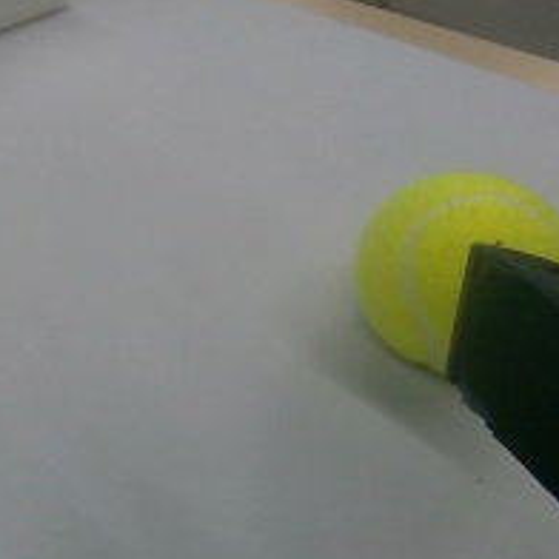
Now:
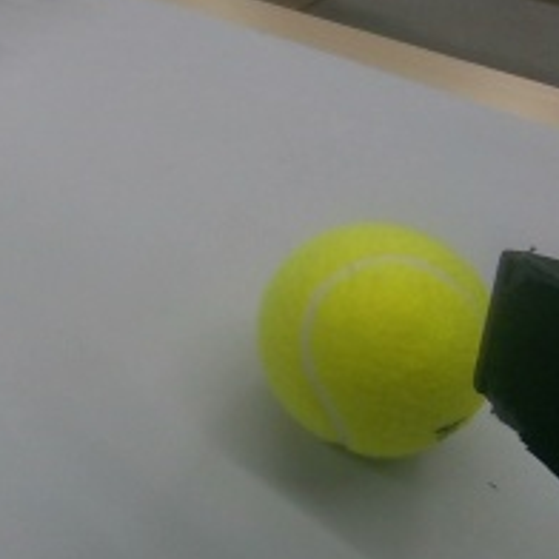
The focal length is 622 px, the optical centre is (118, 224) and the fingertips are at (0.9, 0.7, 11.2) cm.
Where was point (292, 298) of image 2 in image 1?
[393, 230]
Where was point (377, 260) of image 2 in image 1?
[474, 198]
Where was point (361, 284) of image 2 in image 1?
[458, 216]
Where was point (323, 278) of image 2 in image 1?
[424, 211]
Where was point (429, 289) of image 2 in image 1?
[520, 222]
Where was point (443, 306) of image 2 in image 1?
[534, 237]
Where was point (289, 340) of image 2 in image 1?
[389, 265]
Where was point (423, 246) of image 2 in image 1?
[514, 189]
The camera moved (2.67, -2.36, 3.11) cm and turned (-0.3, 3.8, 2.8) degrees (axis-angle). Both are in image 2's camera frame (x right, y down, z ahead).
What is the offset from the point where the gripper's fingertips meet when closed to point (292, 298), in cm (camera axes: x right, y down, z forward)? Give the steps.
Same point in image 1: (393, 230)
Lens distortion: small
Corrected for the turn = (393, 230) rotated by (0.3, -3.8, -2.8) degrees = (345, 215)
Shift in y = 215 − 298 = -83 px
Pixels from centre = 215 − 224 = -9 px
Depth = (focal length × move down − pixels from centre × move ahead) / shift = (622 × (-2.36) − (-9) × 3.11) / (-83) = (-1467.92 − (-27.99)) / (-83) = -1439.93 / (-83) = 17.3 cm
Right of the camera = (x − centre x) × depth / focal length = (292 − 118) × 17.3 / 622 = 4.8 cm
Down from the camera = (y − centre y) × depth / focal length = (298 − 224) × 17.3 / 622 = 2.1 cm
From the fingertips = (right, down, depth) − fingertips = (4.8, 2.1, 17.3) − (0.9, 0.7, 11.2) = (3.9, 1.4, 6.1) cm
Between the fingers? no
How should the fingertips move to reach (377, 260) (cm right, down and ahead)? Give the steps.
Same point in image 1: (474, 198)
Lens distortion: small
Corrected for the turn = (474, 198) rotated by (0.3, -3.8, -2.8) degrees = (420, 180)
Shift in y = 180 − 260 = -80 px
Pixels from centre = 180 − 224 = -44 px
Depth = (focal length × move down − pixels from centre × move ahead) / shift = (622 × (-2.36) − (-44) × 3.11) / (-80) = (-1467.92 − (-136.84)) / (-80) = -1331.08 / (-80) = 16.6 cm
Right of the camera = (x − centre x) × depth / focal length = (377 − 118) × 16.6 / 622 = 6.9 cm
Down from the camera = (y − centre y) × depth / focal length = (260 − 224) × 16.6 / 622 = 1.0 cm
From the fingertips = (right, down, depth) − fingertips = (6.9, 1.0, 16.6) − (0.9, 0.7, 11.2) = (6.0, 0.3, 5.4) cm
Between the fingers? no
